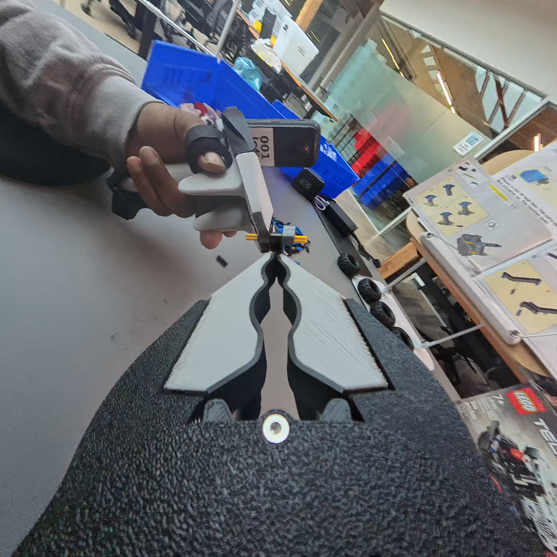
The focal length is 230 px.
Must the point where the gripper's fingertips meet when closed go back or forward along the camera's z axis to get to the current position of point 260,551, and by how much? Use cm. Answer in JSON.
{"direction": "back", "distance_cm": 11.6}

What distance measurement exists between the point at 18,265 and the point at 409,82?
5797mm

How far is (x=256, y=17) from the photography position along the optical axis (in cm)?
413.2

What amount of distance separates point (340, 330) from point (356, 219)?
4.050 metres

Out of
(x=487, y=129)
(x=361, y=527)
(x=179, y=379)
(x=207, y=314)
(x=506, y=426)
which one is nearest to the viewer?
(x=361, y=527)

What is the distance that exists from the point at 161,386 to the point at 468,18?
5778 mm

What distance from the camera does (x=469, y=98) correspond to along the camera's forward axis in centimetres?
358.2

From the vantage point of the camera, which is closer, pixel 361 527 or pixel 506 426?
pixel 361 527

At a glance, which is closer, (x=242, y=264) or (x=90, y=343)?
(x=90, y=343)

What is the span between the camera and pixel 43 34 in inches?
6.88

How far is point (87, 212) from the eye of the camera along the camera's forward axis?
0.224m

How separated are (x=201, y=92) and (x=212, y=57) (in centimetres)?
6.4

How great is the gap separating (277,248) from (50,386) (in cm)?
16.3

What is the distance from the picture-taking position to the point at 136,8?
2.290m

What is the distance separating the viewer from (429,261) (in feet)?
5.329

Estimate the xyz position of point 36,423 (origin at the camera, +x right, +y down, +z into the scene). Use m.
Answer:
(-0.136, 0.081, 0.131)

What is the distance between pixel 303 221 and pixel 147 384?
50.9 cm

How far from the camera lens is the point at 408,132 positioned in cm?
404.7

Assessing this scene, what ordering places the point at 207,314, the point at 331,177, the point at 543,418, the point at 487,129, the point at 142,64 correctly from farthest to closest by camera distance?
the point at 487,129, the point at 331,177, the point at 142,64, the point at 543,418, the point at 207,314

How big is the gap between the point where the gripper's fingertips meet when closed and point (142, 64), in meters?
0.643

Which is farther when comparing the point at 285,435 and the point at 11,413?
the point at 11,413

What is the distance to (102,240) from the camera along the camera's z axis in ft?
0.714

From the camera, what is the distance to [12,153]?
196mm

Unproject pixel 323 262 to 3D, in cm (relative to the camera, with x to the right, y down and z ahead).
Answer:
(9.2, -3.2, 47.7)

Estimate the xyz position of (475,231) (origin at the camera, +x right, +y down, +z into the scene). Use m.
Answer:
(0.335, -0.080, 0.399)

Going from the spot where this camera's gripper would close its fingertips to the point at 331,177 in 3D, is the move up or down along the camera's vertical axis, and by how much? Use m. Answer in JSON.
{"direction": "up", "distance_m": 0.299}

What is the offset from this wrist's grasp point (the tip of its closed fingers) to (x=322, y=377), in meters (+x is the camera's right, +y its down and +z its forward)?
(0.013, 0.043, -0.086)
